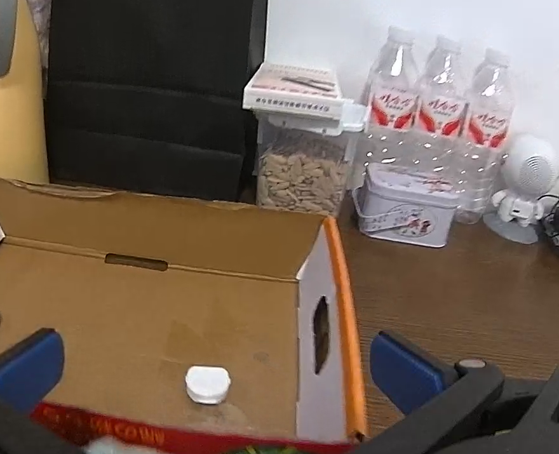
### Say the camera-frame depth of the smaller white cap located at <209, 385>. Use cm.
I'd say 29.0 centimeters.

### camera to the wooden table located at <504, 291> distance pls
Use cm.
46.2 centimeters.

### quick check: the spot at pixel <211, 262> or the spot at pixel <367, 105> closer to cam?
The spot at pixel <211, 262>, I think.

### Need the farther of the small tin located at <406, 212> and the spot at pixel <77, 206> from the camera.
The small tin located at <406, 212> lies farther out.

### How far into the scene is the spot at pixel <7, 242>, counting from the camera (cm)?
Roughly 40.5 centimeters.

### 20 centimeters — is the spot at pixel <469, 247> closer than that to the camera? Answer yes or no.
no

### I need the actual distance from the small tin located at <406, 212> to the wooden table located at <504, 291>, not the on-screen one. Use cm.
I'd say 14.1 centimeters.

